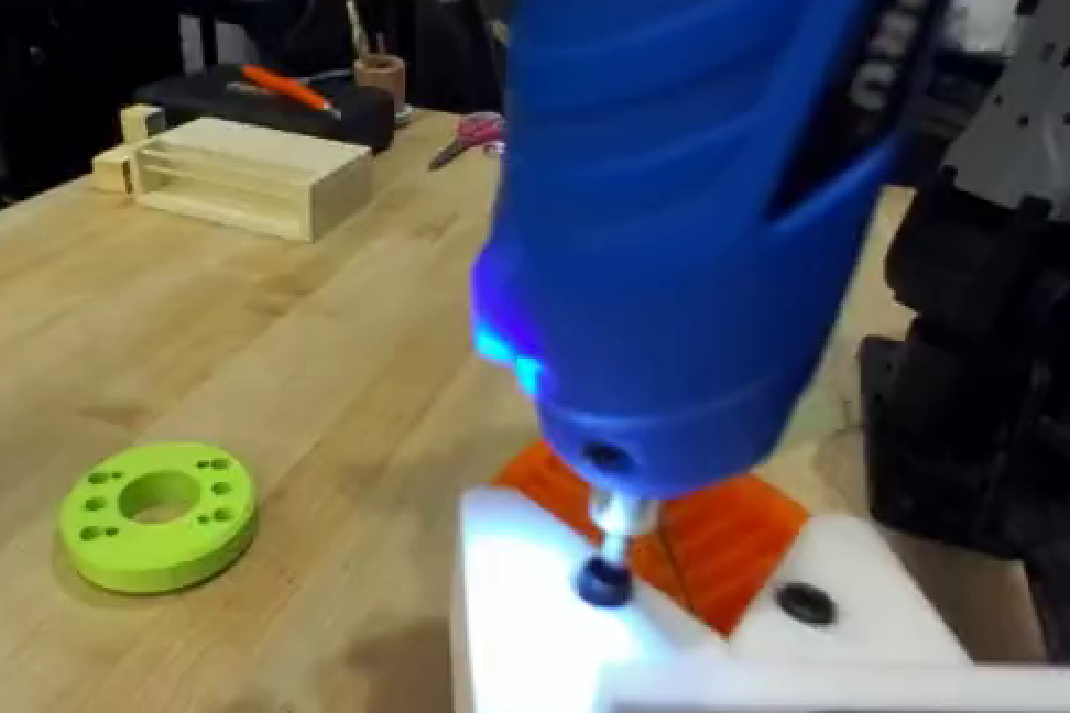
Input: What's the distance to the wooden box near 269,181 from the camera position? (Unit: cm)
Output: Somewhere near 67.2 centimetres.
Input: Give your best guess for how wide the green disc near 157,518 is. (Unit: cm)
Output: I'd estimate 8.5 centimetres.
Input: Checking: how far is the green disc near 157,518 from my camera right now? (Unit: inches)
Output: Around 15.2 inches.
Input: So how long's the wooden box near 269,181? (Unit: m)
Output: 0.207 metres or so.
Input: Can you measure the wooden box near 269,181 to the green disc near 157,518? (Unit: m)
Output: About 0.367 metres.
